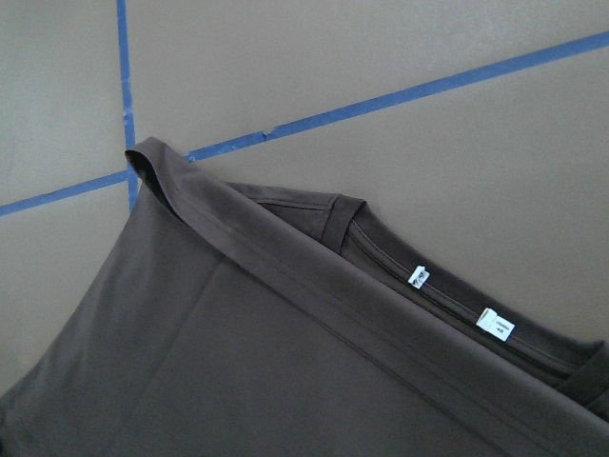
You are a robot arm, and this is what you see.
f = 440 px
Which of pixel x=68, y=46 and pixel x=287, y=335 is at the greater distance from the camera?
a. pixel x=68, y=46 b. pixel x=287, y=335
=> a.
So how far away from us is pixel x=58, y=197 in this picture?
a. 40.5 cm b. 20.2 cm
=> a.
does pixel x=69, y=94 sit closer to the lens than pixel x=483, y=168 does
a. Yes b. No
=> b.
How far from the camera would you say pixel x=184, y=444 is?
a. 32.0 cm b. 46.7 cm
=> a.
